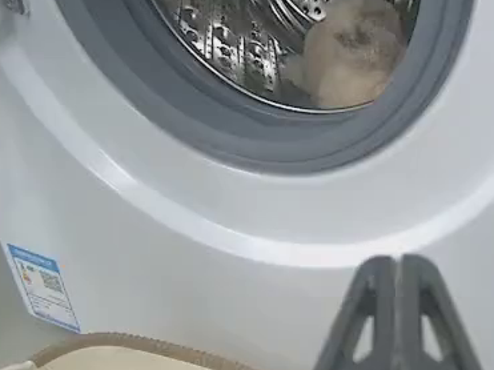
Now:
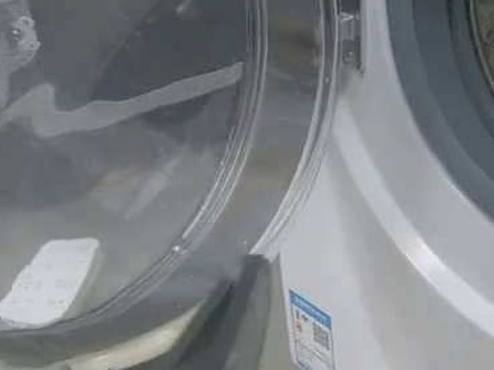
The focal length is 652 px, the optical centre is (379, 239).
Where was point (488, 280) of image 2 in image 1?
[180, 189]
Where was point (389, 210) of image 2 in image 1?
[85, 145]
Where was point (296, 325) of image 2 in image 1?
[23, 277]
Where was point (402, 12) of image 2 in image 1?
out of view
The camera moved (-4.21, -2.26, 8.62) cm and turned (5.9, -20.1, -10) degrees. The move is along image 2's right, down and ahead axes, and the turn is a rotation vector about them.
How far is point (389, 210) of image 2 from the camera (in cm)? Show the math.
Same point in image 1: (85, 145)
Lens distortion: small
Corrected for the turn = (85, 145) rotated by (-5.9, 20.1, 10) degrees = (345, 192)
Disparity in x = 345 - 389 = -44 px
Pixels from centre = 345 - 379 = -34 px
Depth = (focal length * move right - pixels from centre * move ahead) / disparity = (652 * (-4.21) - (-34) * 8.62) / (-44) = (-2744.92 - (-293.08)) / (-44) = -2451.84 / (-44) = 55.7 cm
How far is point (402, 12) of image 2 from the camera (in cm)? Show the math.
Same point in image 1: out of view, so can't triangulate
Estimated depth ≈ 46.4 cm
